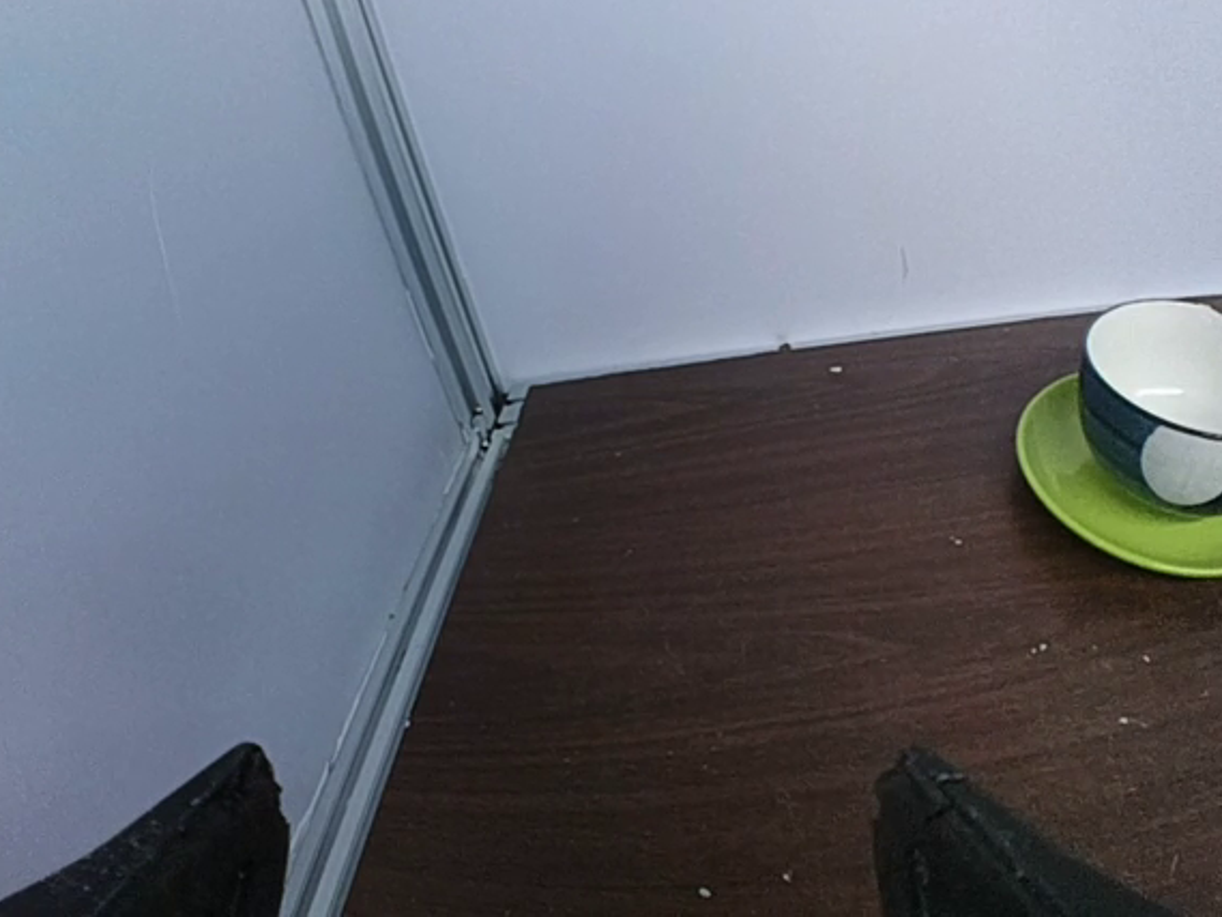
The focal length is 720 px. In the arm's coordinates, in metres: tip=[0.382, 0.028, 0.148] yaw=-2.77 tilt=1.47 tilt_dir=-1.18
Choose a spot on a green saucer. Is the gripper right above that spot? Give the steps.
Green saucer: pixel (1186, 546)
Spot straight below the gripper: below the image
Gap right in the image ≈ 0.233 m
Gap up in the image ≈ 0.118 m
Image right, in the arm's axes = (cos(yaw), sin(yaw)) = (cos(-2.77), sin(-2.77)) = (-0.932, -0.363)
Image up, in the arm's axes = (-sin(yaw), cos(yaw)) = (0.363, -0.932)
Move = gap right * image right + gap up * image up = 0.233 * (-0.932, -0.363) + 0.118 * (0.363, -0.932) = (-0.174, -0.195) m
Goal = tip + move = (0.382, 0.028) + (-0.174, -0.195) = (0.208, -0.167) m
Length of the move = sqrt((-0.174)^2 + (-0.195)^2) = 0.261 m
Lined up (within 0.02 m)? 0.261 >= 0.02, so no
